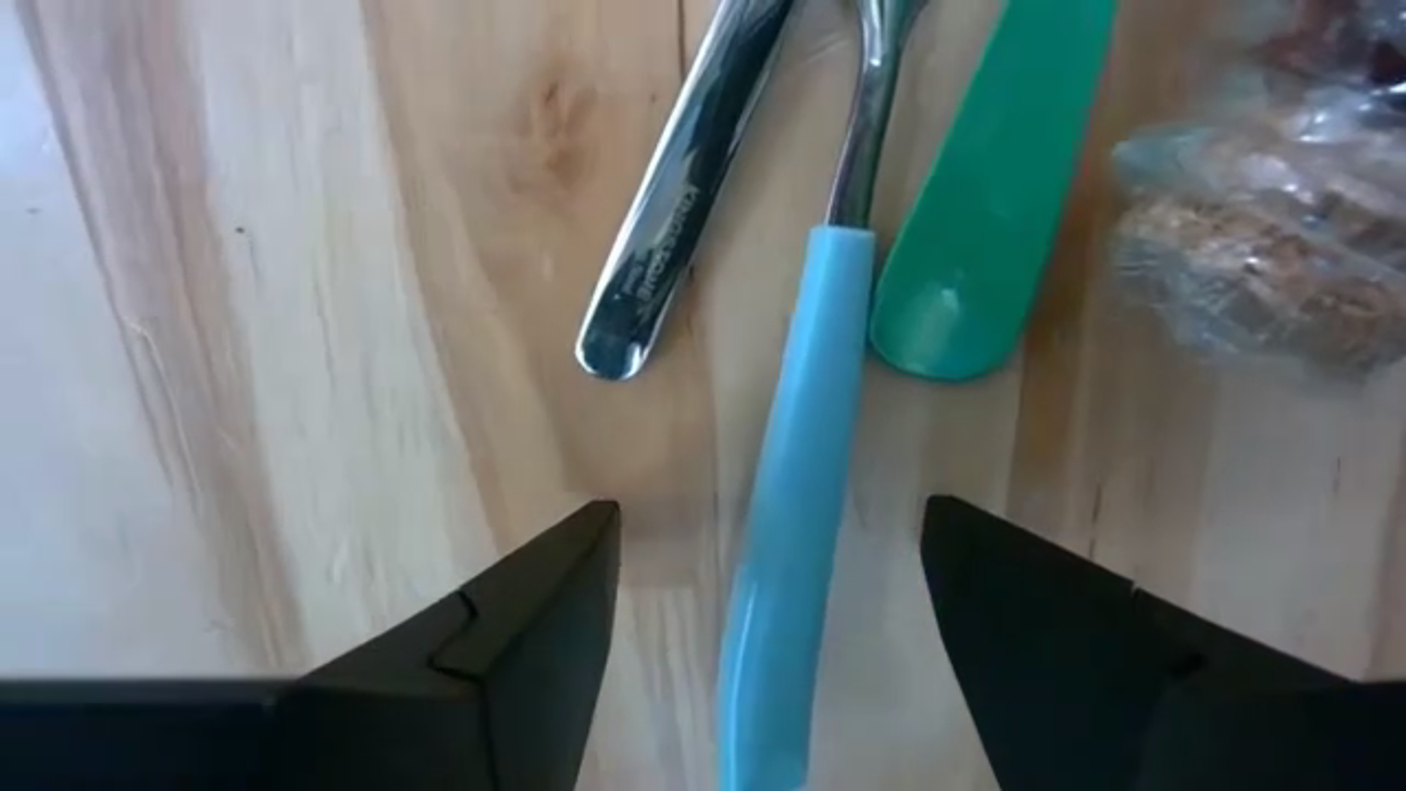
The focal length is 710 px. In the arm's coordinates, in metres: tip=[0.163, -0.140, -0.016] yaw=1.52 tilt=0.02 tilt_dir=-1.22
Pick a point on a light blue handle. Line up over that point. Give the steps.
Light blue handle: pixel (802, 469)
Where the gripper would land: (774, 526)
Gap right in the image ≈ 0.003 m
Gap up in the image ≈ 0.014 m
Image right, in the arm's axes = (cos(yaw), sin(yaw)) = (cos(1.52), sin(1.52)) = (0.051, 0.999)
Image up, in the arm's axes = (-sin(yaw), cos(yaw)) = (-0.999, 0.051)
Move = gap right × image right + gap up × image up = 0.003 × (0.051, 0.999) + 0.014 × (-0.999, 0.051) = (-0.014, 0.004) m
Goal = tip + move = (0.163, -0.140) + (-0.014, 0.004) = (0.149, -0.136) m
Length of the move = √((-0.014)² + 0.004²) = 0.015 m
Lined up to begin with (within 0.02 m)? 0.015 < 0.02, so yes
